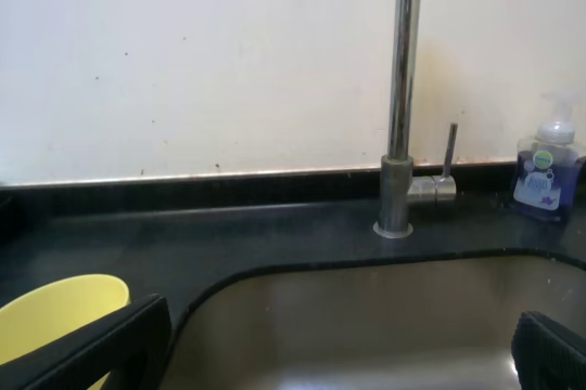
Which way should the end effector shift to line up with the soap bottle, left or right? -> right
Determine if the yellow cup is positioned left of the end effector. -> yes
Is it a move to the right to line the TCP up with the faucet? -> yes
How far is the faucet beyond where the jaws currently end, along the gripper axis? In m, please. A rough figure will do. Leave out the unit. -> 0.29
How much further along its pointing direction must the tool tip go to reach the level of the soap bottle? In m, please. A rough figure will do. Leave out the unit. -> 0.32
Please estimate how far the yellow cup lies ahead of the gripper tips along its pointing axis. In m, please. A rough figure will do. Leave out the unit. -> 0.10
